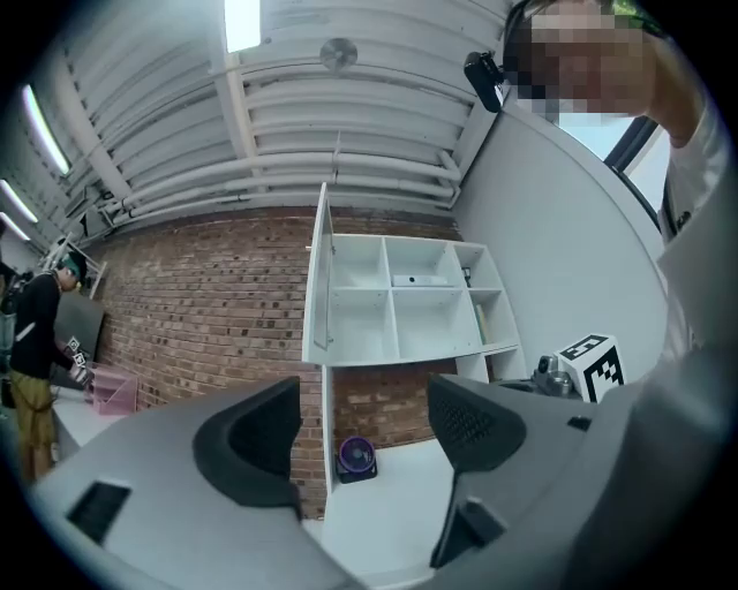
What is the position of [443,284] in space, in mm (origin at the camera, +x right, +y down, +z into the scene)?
(391, -36, 870)

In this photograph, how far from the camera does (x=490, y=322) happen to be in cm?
100.1

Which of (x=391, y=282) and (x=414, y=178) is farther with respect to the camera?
(x=414, y=178)

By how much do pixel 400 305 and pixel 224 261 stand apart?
1373 mm

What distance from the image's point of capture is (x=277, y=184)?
1181mm

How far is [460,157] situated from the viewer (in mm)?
1244

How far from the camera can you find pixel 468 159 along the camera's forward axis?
1.195m

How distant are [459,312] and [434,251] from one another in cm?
42.2

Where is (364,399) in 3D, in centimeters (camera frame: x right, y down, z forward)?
(-2.2, 62.0, 89.7)

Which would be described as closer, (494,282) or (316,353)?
(316,353)

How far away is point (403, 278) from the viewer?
85.2 centimetres

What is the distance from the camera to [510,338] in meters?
0.842

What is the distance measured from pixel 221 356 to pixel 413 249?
138.9 cm

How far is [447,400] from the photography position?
0.221 ft

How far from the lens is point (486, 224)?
1225mm

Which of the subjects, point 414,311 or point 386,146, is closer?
point 414,311

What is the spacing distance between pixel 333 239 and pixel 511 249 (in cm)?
118.7

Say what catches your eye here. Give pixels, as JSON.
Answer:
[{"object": "door", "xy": [321, 278]}]
